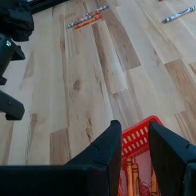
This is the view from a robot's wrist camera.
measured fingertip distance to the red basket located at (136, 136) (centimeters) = 15.4
